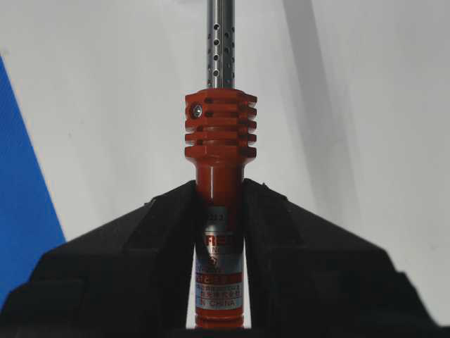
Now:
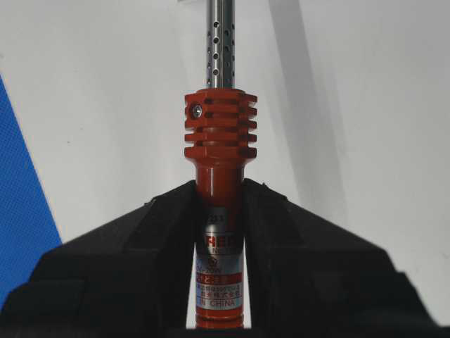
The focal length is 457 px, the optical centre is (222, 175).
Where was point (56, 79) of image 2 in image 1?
[59, 74]
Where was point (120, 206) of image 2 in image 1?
[121, 199]
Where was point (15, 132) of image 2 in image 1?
[19, 127]
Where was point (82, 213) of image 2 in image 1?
[84, 205]
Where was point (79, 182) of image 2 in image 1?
[81, 175]
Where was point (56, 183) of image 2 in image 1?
[59, 176]
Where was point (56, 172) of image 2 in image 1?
[59, 165]
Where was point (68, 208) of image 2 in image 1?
[70, 201]
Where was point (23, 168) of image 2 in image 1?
[27, 162]
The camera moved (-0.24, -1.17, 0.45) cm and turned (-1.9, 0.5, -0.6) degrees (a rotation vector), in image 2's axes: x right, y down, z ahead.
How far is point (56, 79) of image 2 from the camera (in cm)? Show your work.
Match in image 1: (59, 74)
Lens distortion: small
Without the rotation = (59, 74) rotated by (1.9, -0.5, 0.6) degrees = (54, 56)
Shift in y = 56 - 79 = -23 px
Pixels from centre = 56 - 175 = -119 px
Depth = (focal length * move down - pixels from centre * move ahead) / shift = (457 * (-1.17) - (-119) * 0.45) / (-23) = (-534.69 - (-53.55)) / (-23) = -481.14 / (-23) = 20.9 cm
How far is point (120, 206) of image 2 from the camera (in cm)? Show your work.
Match in image 1: (121, 199)
Lens distortion: small
Without the rotation = (121, 199) rotated by (1.9, -0.5, 0.6) degrees = (117, 183)
Shift in y = 183 - 206 = -23 px
Pixels from centre = 183 - 175 = 8 px
Depth = (focal length * move down - pixels from centre * move ahead) / shift = (457 * (-1.17) - 8 * 0.45) / (-23) = (-534.69 - 3.6) / (-23) = -538.29 / (-23) = 23.4 cm
